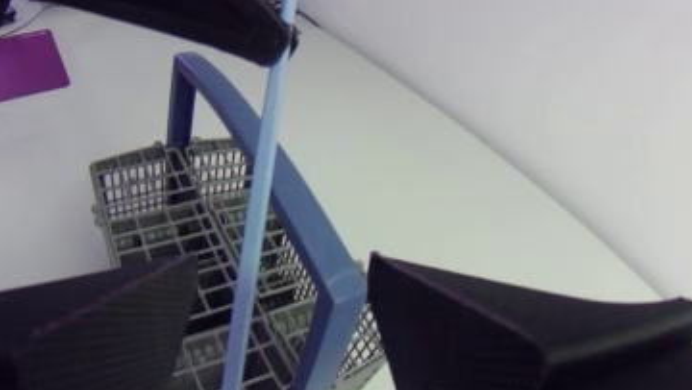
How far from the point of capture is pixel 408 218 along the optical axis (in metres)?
0.53

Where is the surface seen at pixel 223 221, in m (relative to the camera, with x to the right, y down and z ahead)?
(-0.083, 0.019, 0.290)

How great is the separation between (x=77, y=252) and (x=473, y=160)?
558mm

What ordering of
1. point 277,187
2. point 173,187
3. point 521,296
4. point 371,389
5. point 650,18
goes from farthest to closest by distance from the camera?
point 650,18 → point 371,389 → point 173,187 → point 277,187 → point 521,296

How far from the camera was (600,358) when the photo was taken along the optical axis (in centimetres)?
4.3

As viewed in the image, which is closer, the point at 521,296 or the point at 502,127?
the point at 521,296

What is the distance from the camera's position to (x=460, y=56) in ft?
2.33

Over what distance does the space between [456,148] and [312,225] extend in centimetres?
54.5

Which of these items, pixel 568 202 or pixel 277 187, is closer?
pixel 277 187

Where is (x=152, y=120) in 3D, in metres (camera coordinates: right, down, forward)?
(-0.258, -0.098, 0.539)

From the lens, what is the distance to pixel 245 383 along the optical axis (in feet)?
0.68

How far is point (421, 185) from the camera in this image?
1.904 feet

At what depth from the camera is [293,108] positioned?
643 millimetres

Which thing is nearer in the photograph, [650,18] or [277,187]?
[277,187]

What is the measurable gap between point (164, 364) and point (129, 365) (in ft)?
0.07

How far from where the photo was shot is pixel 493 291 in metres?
0.07

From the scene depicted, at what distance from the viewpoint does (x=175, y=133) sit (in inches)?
12.03

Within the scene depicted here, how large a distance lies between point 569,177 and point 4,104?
85.9cm

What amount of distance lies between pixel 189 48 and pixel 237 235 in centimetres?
55.7

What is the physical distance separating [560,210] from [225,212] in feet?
1.75

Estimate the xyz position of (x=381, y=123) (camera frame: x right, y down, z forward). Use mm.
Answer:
(56, -110, 674)

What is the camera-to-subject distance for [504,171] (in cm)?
66.3

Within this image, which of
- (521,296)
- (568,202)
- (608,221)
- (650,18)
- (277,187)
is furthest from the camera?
(568,202)
